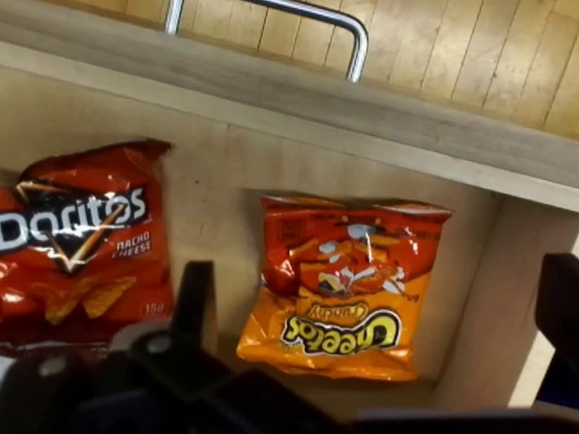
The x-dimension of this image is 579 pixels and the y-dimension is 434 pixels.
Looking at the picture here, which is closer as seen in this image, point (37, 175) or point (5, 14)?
point (5, 14)

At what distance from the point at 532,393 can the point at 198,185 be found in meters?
0.223

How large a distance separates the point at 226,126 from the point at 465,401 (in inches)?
8.77

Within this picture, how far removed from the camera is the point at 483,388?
1.167 feet

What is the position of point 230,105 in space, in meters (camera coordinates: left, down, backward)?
(0.027, -0.051, -0.273)

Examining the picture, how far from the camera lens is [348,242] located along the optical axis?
1.172 ft

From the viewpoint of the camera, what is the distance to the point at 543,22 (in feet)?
3.411

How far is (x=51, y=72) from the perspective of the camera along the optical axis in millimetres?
266

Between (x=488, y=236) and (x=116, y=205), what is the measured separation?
0.236 m

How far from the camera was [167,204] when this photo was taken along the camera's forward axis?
14.96 inches

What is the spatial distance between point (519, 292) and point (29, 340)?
277 millimetres

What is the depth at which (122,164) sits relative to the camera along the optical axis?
0.334m

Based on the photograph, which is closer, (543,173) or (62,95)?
(543,173)

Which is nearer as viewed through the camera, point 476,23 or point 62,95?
point 62,95

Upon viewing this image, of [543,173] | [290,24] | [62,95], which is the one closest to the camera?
[543,173]

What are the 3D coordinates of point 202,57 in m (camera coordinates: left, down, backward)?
(0.037, -0.068, -0.253)

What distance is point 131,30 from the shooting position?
0.248m

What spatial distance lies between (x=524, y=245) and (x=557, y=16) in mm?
837

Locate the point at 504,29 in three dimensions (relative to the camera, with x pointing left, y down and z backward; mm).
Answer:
(-364, -320, -1040)

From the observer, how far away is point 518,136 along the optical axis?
269 mm

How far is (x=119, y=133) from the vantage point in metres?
0.366

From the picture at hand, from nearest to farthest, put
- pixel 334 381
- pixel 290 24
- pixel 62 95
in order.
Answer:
pixel 62 95
pixel 334 381
pixel 290 24

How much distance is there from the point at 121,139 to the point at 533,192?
0.768ft
